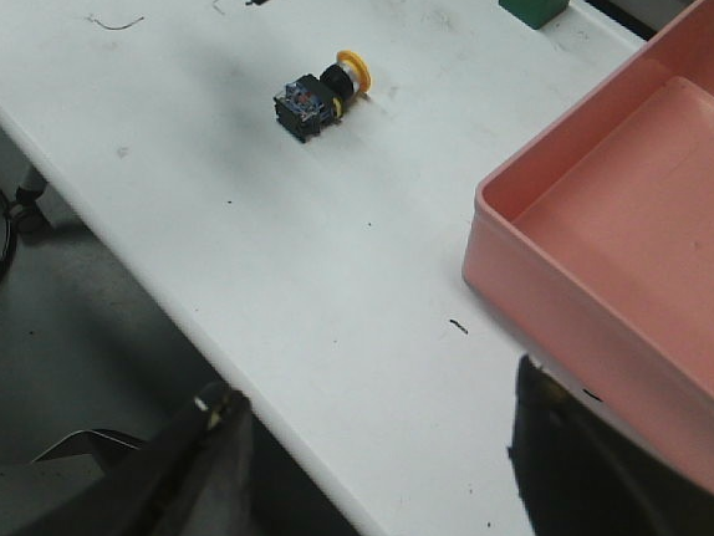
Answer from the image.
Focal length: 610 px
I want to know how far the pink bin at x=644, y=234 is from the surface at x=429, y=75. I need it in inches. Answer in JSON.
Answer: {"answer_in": 8.8}
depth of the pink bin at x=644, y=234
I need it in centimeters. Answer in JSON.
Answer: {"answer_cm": 46.6}
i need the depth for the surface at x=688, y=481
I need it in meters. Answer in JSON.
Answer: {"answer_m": 0.076}
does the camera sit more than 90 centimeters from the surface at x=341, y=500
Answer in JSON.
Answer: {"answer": false}
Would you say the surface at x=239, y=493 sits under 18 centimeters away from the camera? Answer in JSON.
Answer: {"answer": true}
